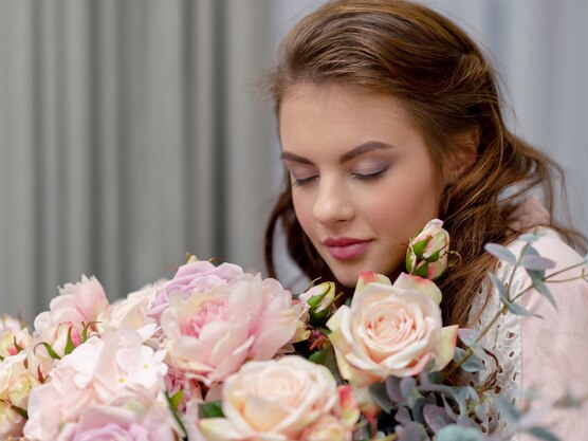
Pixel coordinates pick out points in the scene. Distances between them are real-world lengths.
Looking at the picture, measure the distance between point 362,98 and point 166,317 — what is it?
0.40m

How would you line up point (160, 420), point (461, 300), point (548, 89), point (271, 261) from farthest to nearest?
point (548, 89), point (271, 261), point (461, 300), point (160, 420)

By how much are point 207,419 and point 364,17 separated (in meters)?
0.60

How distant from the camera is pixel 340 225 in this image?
102 cm

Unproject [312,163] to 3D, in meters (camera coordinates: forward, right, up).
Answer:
(1.02, 0.02, 0.07)

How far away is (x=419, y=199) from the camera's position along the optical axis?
3.34ft

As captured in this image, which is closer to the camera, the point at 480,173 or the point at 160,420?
the point at 160,420

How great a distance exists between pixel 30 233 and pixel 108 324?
1.07 meters

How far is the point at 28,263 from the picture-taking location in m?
1.89

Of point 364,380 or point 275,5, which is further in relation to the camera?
point 275,5

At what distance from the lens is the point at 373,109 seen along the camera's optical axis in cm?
99

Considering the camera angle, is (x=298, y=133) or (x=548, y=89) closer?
(x=298, y=133)

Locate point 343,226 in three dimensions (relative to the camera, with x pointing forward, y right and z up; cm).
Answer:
(102, 6, -1)

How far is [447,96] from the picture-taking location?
1.07 meters

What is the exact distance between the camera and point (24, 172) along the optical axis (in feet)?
6.15

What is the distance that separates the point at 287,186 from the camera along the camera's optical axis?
1.39 metres

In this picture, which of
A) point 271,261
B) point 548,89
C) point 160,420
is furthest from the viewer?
point 548,89

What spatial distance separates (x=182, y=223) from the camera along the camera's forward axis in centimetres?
195

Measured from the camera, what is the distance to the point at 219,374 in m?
0.68

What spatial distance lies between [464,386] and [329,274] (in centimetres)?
58

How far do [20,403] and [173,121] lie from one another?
47.3 inches

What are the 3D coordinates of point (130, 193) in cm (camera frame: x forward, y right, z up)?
(196, -39, 7)

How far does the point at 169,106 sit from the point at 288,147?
0.93 m
